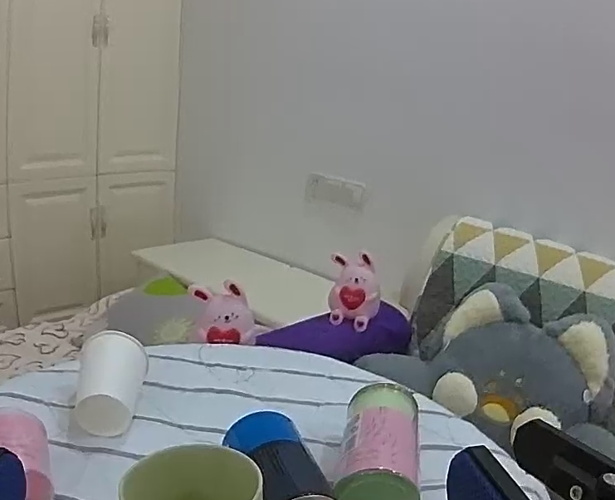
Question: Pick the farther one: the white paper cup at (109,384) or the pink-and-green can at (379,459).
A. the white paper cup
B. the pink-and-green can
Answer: A

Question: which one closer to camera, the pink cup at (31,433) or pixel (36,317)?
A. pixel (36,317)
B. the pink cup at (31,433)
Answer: B

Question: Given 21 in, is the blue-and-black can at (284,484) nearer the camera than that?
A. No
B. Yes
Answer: B

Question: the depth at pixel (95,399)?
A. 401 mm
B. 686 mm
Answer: A

